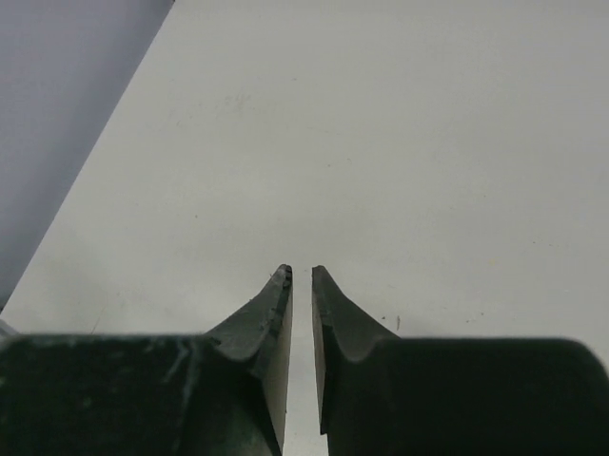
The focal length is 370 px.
For this photo, is point 232,277 or point 581,321 closer to the camera? point 581,321
For this photo, is point 275,313 or point 168,85 closer to the camera? point 275,313
For this photo, is point 155,434 or point 473,228 closer to the camera? point 155,434
depth of point 392,85
Round it. 51 centimetres
